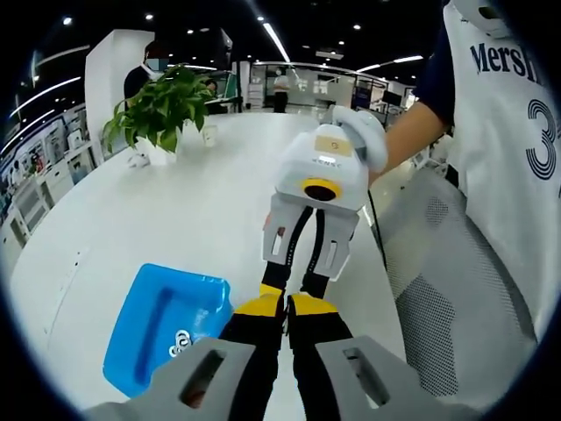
Along the viewing direction, how far away is point (299, 310)?

87 millimeters

Point (266, 288) or point (429, 178): which one is farther away from the camera?

point (429, 178)

Which of point (192, 281) and point (308, 137) is at the greater distance from the camera?

point (192, 281)

In terms of depth, which comes first from the camera: point (330, 96) or point (128, 158)?

point (128, 158)

Compute the norm of the vector from point (192, 281) to point (128, 158).

847 millimeters

Find the real distance, not the image one, between point (266, 288) and point (429, 178).

309 millimeters

